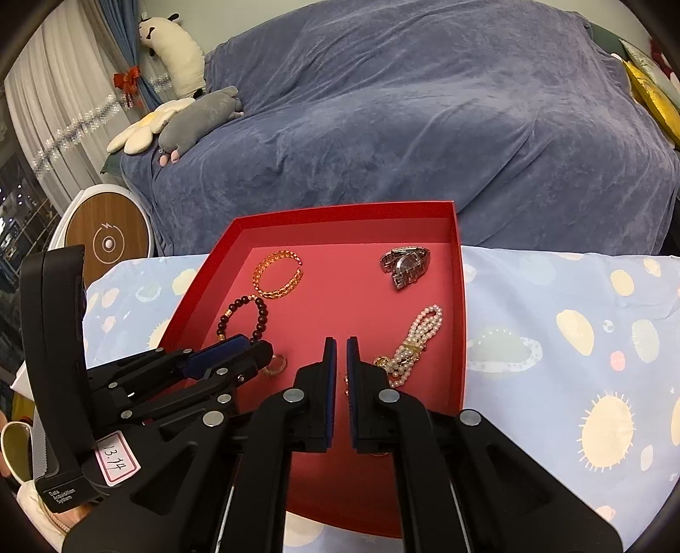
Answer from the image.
What's the depth to pixel (x=457, y=334) in millimeters? Digits only. 154
Please give distance of pixel (x=372, y=239) from pixel (x=450, y=364). (Unit: millimeters) Digits only. 144
Pixel (x=450, y=364) or pixel (x=372, y=239), farther from camera? pixel (x=372, y=239)
How far is pixel (x=358, y=425) from me, looking through this camera in millimeters? Digits only. 71
camera to pixel (x=323, y=263) longer than camera to pixel (x=383, y=315)? Yes
What is the depth value of pixel (x=426, y=382) in millimeters? Digits only. 165
I'd like to know the distance between pixel (x=426, y=382) and pixel (x=358, y=425). (Unit: millimeters) Digits only. 112
